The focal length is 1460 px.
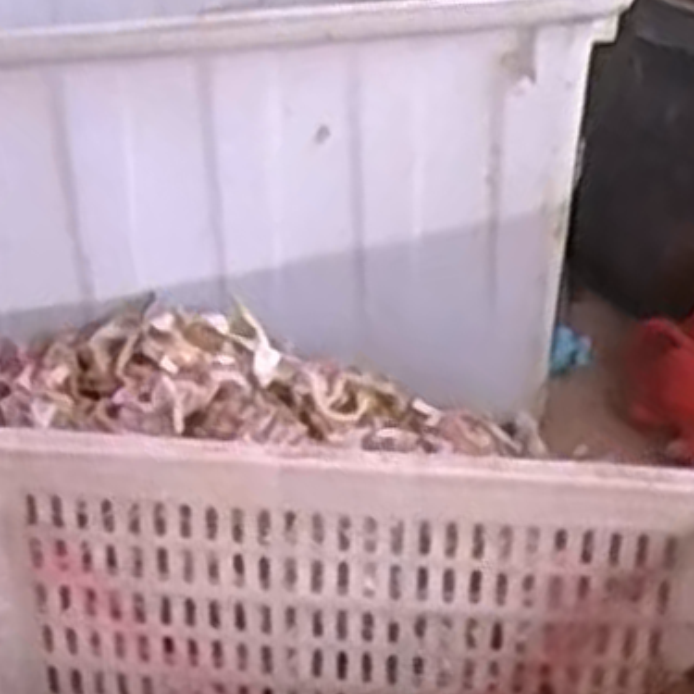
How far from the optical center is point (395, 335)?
126.8 cm

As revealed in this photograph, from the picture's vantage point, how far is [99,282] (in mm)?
1186

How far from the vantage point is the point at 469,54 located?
111.9 cm

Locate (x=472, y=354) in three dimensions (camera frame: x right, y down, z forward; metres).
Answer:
(0.111, 0.006, 1.292)

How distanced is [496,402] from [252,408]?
277 millimetres

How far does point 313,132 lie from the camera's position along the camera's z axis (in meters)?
1.138

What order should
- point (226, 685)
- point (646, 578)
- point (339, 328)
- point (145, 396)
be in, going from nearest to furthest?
point (646, 578) < point (226, 685) < point (145, 396) < point (339, 328)

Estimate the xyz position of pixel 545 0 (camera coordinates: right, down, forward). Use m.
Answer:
(0.151, -0.264, 1.098)

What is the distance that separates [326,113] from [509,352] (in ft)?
0.992

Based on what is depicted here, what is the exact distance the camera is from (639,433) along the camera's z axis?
139.3cm

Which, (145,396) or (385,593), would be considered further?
(145,396)

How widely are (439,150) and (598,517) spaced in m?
0.381

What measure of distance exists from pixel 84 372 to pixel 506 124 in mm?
395

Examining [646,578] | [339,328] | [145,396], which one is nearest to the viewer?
[646,578]

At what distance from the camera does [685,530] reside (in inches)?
35.62

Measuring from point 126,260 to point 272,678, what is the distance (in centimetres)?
36.1

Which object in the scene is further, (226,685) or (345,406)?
(345,406)

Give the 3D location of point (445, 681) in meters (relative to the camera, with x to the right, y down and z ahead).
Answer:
(0.065, 0.223, 0.993)

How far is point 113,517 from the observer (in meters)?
0.934

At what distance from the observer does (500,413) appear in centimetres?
133.4

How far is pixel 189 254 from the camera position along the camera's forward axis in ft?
3.880

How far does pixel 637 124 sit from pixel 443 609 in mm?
612
